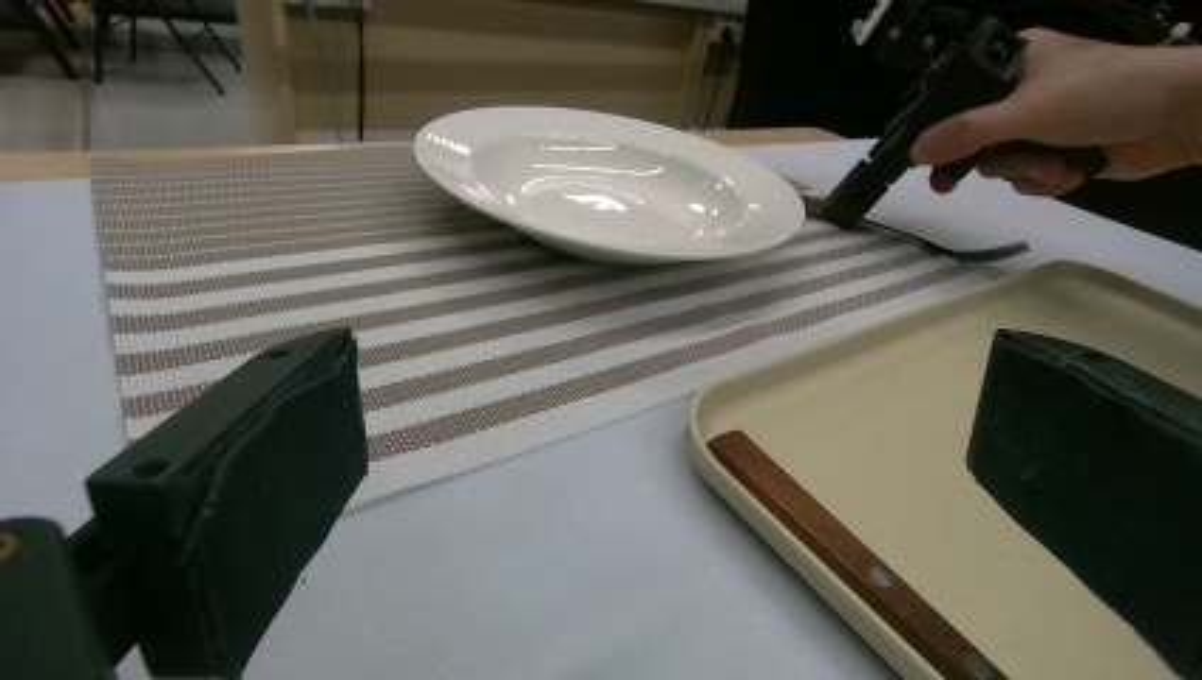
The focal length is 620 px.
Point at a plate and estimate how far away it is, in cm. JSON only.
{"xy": [610, 177], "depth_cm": 40.1}
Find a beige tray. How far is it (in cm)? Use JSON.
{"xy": [908, 383], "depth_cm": 26.6}
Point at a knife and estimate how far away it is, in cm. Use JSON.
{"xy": [834, 553], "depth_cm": 16.7}
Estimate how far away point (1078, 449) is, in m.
0.076
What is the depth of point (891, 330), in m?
0.291
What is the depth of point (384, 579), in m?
0.155
